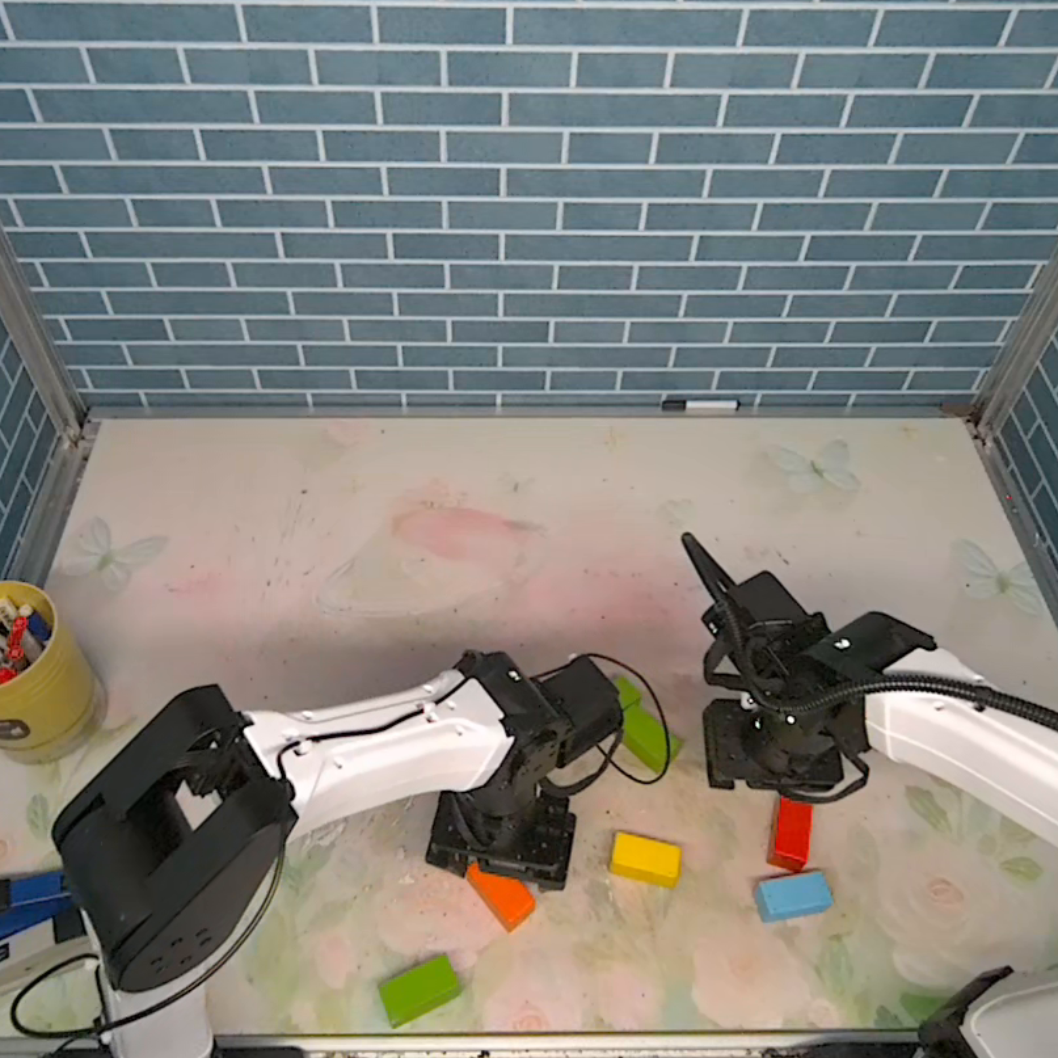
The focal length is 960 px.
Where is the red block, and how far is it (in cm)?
(789, 838), 87.7 cm
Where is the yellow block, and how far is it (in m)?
(632, 856), 0.859 m
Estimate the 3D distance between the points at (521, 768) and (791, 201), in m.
0.709
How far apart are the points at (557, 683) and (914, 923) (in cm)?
41.7
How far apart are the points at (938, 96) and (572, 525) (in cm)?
57.7
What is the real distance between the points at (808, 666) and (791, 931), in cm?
34.8
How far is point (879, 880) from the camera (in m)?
0.869
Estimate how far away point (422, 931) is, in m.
0.839
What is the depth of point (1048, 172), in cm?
101.7
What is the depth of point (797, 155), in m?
1.000
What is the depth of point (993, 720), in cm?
54.1
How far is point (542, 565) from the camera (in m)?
1.086
